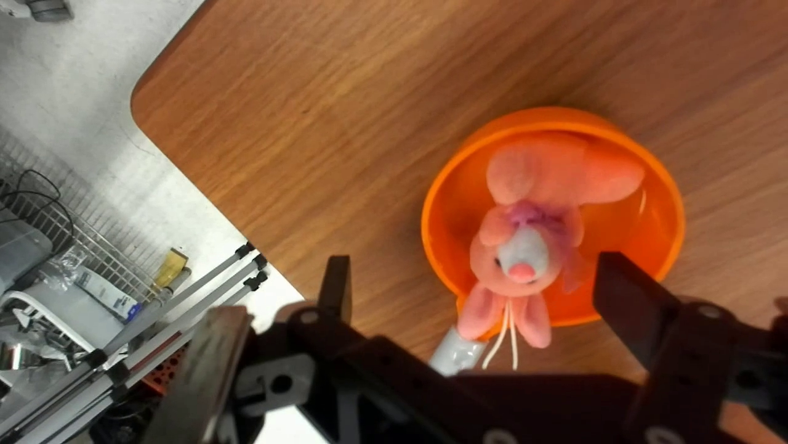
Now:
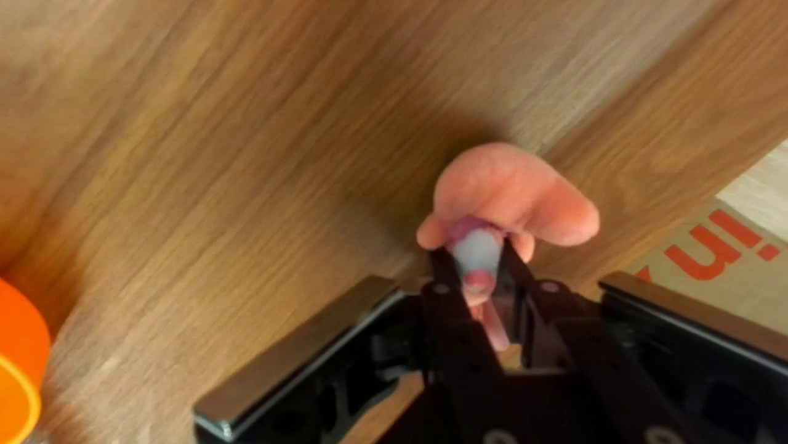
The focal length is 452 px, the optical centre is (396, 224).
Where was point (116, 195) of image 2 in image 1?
[713, 134]
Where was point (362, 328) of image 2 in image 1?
on the gripper
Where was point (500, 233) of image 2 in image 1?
moved
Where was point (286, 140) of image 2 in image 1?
out of view
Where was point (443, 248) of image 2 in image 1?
moved
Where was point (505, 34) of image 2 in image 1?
out of view
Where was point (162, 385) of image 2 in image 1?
hidden
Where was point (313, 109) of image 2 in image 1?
out of view
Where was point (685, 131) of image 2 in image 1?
out of view
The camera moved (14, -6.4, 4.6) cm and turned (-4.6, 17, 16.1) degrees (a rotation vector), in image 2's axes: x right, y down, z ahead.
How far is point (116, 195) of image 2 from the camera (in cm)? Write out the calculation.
Match in image 1: (713, 134)
Lens distortion: small
Without the rotation = (713, 134) rotated by (4.6, -17, -16.1) degrees = (514, 52)
Disparity in x = 514 - 116 = 398 px
Pixels from centre = 514 - 396 = 118 px
Depth = (focal length * move right - pixels from centre * move ahead) / disparity = (452 * 14 - 118 * 4.6) / 398 = (6328 - 542.8) / 398 = 5785.2 / 398 = 14.5 cm
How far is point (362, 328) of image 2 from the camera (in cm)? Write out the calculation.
Match in image 1: it moves with the camera, so can't triangulate
Depth by eye ≈ 10.9 cm
